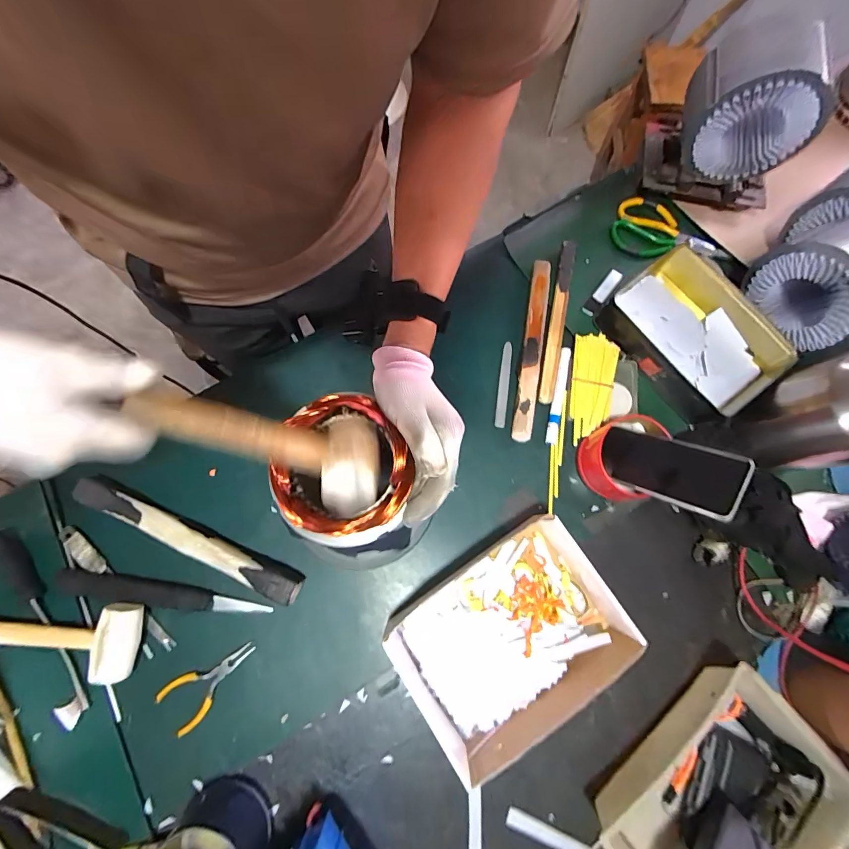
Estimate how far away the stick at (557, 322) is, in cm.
58.8
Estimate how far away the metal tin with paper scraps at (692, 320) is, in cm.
55.6
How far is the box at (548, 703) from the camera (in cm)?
46.9
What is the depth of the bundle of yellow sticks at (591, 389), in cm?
55.9
